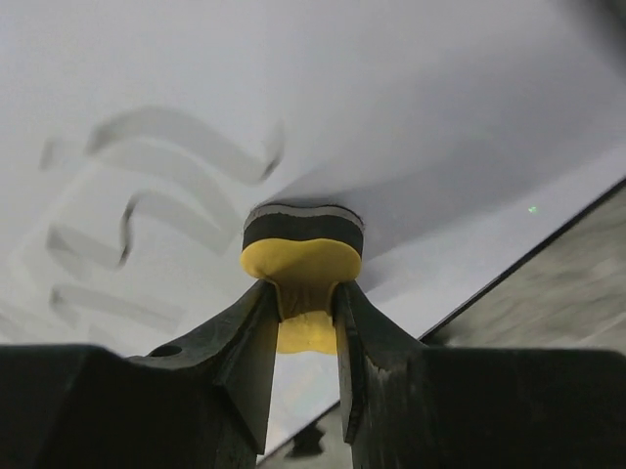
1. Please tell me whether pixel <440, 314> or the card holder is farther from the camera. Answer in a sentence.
I can't see the card holder here.
2. Estimate the camera's range to the small yellow eraser. Report lengths in millimetres. Tell me briefly.
116 mm, roughly.
3. Where along the depth axis is pixel <513, 301>, counting from the camera (millimetres)? Tell me briefly.
Looks like 217 mm.
4. Say how far pixel <461, 319> is from pixel <298, 319>. Report lengths in millimetres. Tell me briefly.
Close to 134 mm.
